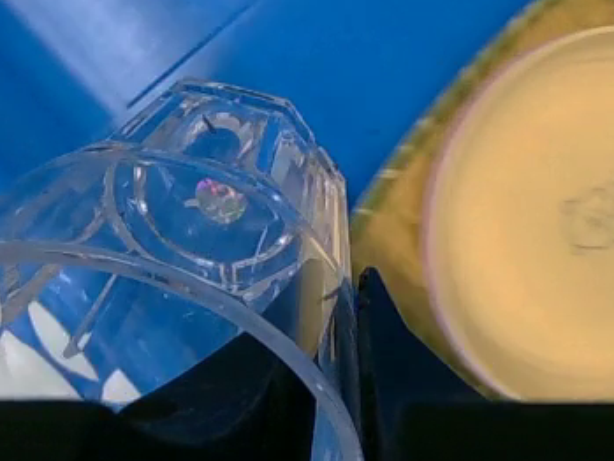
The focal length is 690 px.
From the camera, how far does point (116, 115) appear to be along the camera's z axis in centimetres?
32.9

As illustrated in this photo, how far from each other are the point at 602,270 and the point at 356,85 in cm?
16.7

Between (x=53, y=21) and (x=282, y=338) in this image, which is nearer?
(x=282, y=338)

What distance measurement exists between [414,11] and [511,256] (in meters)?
0.136

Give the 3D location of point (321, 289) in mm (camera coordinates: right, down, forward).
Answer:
(3, 11, 127)

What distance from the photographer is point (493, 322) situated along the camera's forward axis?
35.7 cm

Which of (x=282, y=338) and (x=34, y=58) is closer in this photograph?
(x=282, y=338)

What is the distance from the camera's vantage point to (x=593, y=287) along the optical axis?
366 millimetres

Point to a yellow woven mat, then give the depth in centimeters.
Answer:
(563,4), 34.2 centimeters

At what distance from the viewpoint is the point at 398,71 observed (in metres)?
0.345

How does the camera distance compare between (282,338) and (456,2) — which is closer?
(282,338)

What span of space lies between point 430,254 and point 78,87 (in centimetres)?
18.5

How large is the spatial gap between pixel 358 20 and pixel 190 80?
0.087 m

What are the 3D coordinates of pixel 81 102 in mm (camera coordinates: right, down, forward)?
(-103, -59, 325)

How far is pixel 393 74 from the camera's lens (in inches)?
13.57

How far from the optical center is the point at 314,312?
0.377 feet

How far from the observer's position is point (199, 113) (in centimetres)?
32.1

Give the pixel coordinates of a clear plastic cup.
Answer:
(168, 257)

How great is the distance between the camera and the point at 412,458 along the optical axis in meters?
0.033
